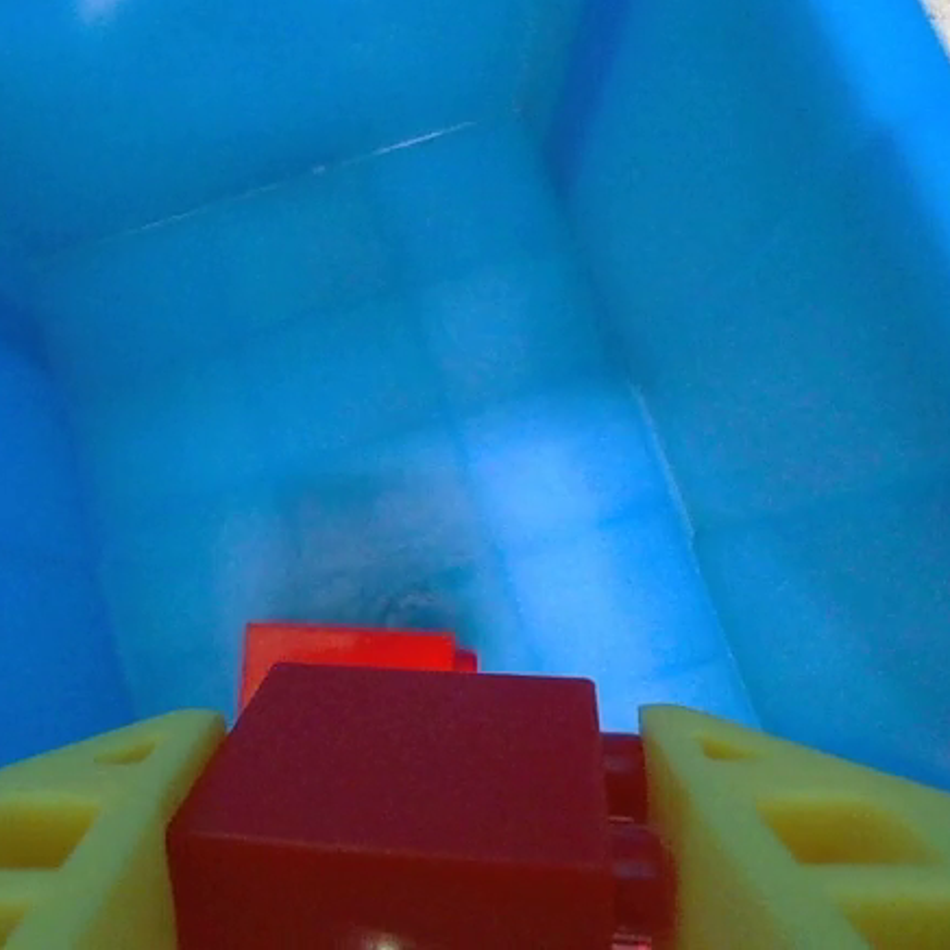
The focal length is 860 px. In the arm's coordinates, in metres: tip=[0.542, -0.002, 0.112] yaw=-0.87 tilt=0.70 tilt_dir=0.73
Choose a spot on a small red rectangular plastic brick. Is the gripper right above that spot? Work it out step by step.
Small red rectangular plastic brick: pixel (388, 807)
Spot straight below the gripper: (423, 752)
Error right in the picture: about -0.003 m
Error up in the picture: about -0.003 m
Picture right, in the arm's axes = (cos(yaw), sin(yaw)) = (cos(-0.87), sin(-0.87)) = (0.645, -0.764)
Picture up, in the arm's axes = (-sin(yaw), cos(yaw)) = (0.764, 0.645)
Move = error right * picture right + error up * picture up = -0.003 * (0.645, -0.764) + (-0.003) * (0.764, 0.645) = (-0.004, 0.000) m
Target = tip + move = (0.542, -0.002) + (-0.004, 0.000) = (0.538, -0.002) m
Distance to move = sqrt((-0.004)^2 + 0.000^2) = 0.004 m
Lined up (within 0.02 m)? 0.004 < 0.02, so yes
